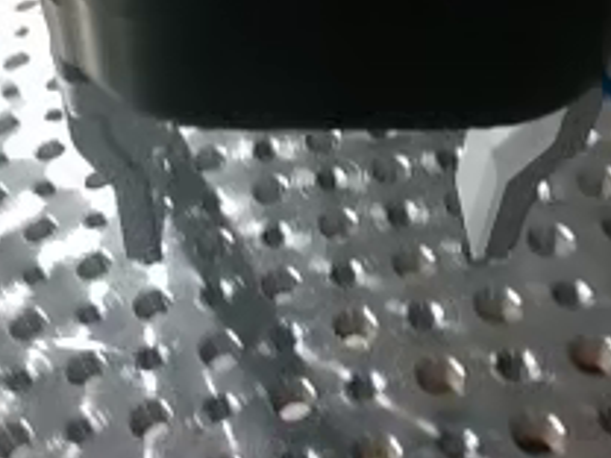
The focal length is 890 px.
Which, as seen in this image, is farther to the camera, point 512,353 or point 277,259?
point 277,259

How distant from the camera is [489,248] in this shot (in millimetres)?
169

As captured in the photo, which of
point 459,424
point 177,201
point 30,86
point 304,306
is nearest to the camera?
point 459,424

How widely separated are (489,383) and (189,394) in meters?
0.058

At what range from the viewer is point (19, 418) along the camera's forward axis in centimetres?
17.9

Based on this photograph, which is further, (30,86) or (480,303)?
(30,86)

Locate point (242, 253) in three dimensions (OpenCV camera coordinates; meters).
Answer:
(-0.014, 0.006, 0.199)

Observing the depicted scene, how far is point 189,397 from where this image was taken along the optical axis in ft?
0.580

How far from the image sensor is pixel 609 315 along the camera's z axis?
17.6cm

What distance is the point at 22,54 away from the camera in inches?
10.31

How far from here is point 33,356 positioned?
0.189m

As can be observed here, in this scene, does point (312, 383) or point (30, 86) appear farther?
point (30, 86)

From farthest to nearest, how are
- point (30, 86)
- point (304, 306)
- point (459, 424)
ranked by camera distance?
point (30, 86) > point (304, 306) > point (459, 424)

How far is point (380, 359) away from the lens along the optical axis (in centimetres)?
17.7

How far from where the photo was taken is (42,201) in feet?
0.719

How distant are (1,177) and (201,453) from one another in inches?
3.95

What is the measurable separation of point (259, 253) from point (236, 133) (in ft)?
0.131

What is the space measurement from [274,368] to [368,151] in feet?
0.203

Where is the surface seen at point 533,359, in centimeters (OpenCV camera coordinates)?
(4.3, 2.5, 17.2)

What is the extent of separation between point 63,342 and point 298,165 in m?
0.068

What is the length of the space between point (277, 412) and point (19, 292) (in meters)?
0.070

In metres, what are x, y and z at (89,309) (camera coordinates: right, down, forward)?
(-0.048, 0.018, 0.195)

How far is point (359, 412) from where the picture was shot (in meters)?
0.170
